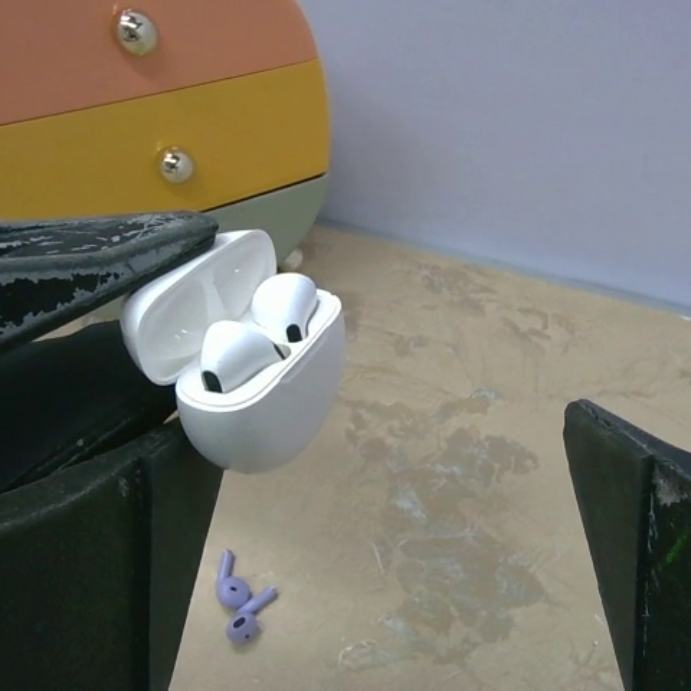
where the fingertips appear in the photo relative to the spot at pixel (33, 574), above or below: above
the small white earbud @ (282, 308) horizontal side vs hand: left
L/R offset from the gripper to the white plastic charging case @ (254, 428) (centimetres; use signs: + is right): -3
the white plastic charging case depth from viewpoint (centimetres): 11
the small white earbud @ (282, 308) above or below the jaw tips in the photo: above
